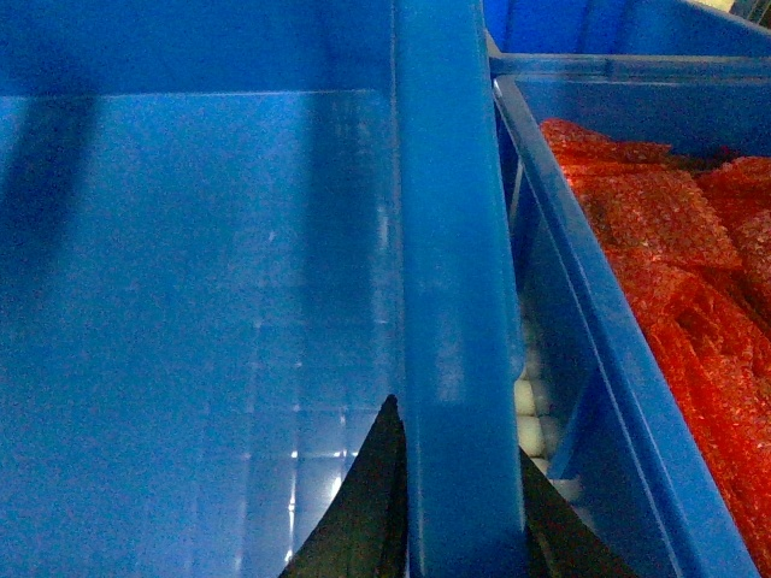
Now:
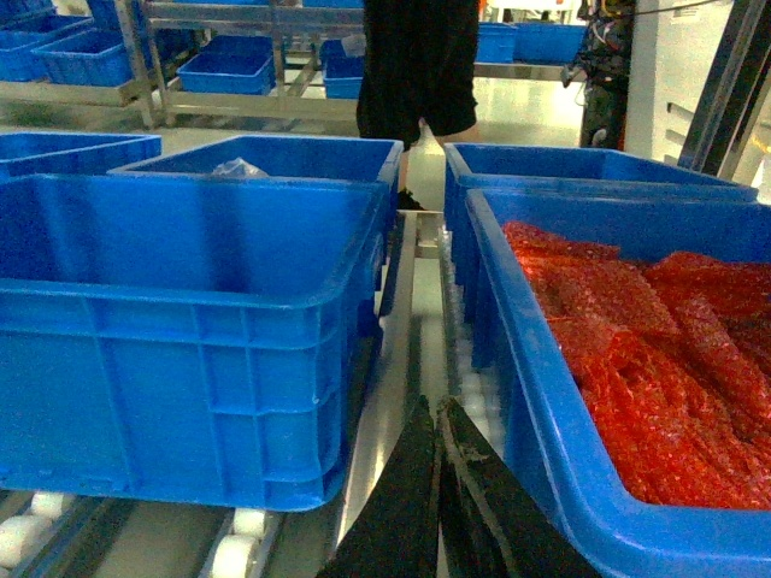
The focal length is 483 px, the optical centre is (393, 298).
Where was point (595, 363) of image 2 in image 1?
[664, 326]
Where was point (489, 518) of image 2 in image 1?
on the gripper
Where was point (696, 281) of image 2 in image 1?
[758, 189]
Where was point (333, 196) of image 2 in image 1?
hidden
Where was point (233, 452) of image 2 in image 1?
hidden
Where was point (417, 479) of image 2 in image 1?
on the gripper
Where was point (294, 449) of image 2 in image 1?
hidden
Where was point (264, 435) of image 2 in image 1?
hidden
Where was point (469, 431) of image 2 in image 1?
on the gripper
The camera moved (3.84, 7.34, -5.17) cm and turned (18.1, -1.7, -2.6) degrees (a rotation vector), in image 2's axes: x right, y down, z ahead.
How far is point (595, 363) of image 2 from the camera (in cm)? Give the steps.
In image 1: (664, 326)
Lens distortion: small
Without the rotation = (664, 326) rotated by (-18.1, 1.7, 2.6) degrees = (700, 504)
Parallax in y = 504 - 363 = 141 px
Pixels from centre = 504 - 298 = 206 px
Depth = (focal length * move down - pixels from centre * move ahead) / parallax = (483 * 7.34 - 206 * (-5.17)) / 141 = (3545.22 - (-1065.02)) / 141 = 4610.24 / 141 = 32.7 cm
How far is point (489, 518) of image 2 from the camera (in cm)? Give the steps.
In image 1: it moves with the camera, so can't triangulate
Depth by eye: about 6.8 cm
